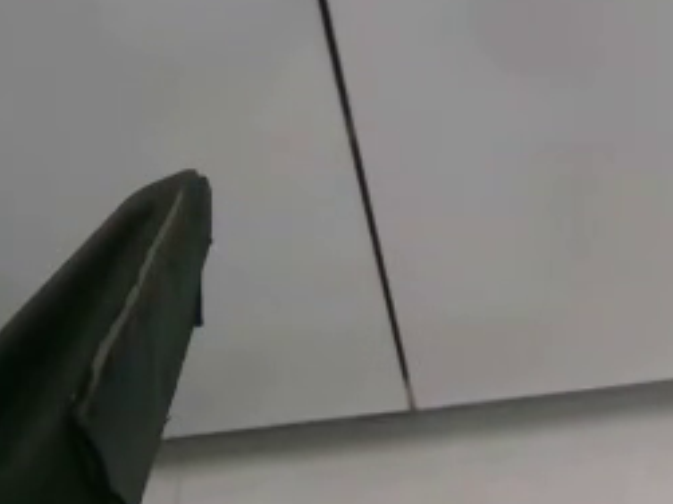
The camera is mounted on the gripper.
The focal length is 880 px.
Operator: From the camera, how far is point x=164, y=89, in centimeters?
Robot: ~37.6 centimeters
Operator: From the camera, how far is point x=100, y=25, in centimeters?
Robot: ~35.2 centimeters
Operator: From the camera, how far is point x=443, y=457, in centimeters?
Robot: ~65.4 centimeters
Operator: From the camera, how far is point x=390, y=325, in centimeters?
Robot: ~51.5 centimeters
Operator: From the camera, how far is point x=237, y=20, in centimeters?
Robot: ~34.5 centimeters
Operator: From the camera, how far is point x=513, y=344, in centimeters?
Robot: ~52.8 centimeters
